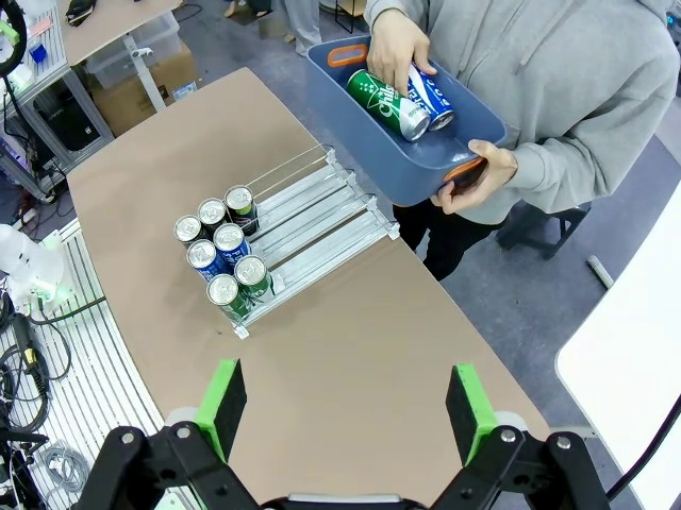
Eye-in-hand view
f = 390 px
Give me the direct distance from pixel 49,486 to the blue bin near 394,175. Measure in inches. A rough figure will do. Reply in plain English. Straight line: 43 in.
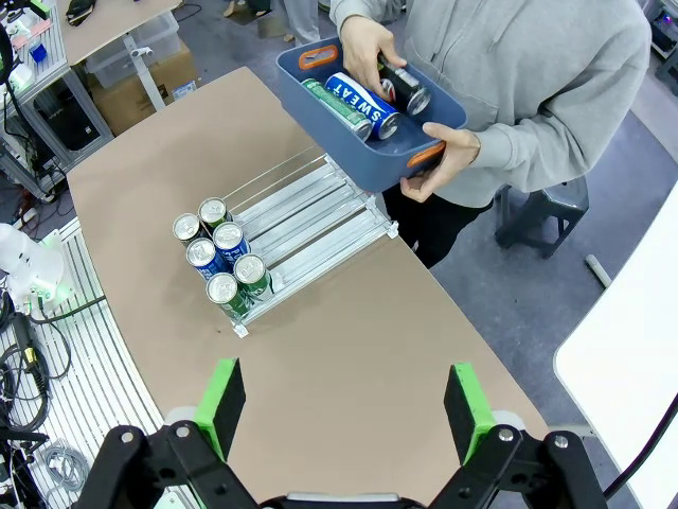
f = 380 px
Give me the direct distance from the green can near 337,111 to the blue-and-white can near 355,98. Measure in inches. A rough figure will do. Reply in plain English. Straight line: 3 in.
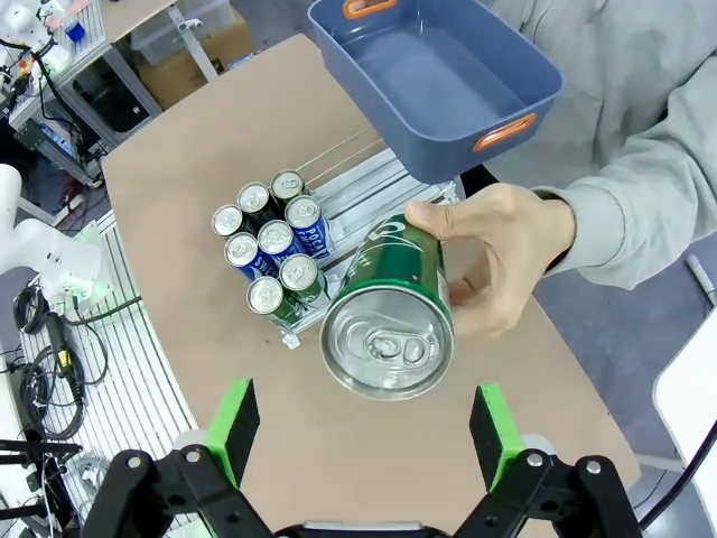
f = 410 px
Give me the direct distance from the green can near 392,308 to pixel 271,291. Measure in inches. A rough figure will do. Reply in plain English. Straight line: 14 in.
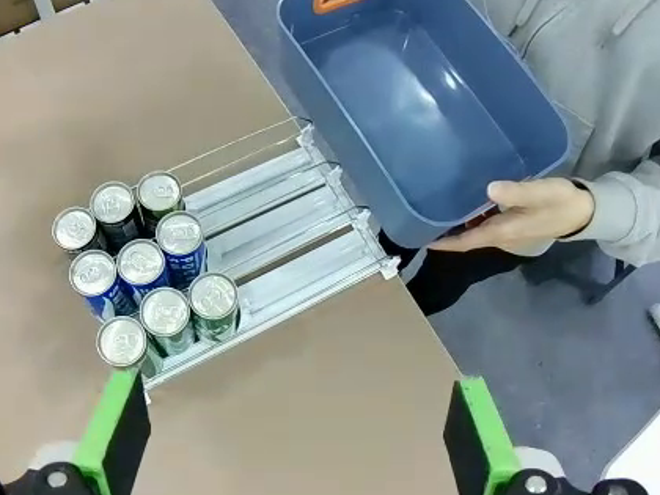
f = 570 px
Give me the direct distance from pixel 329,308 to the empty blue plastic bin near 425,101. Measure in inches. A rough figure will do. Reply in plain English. Straight line: 11 in.
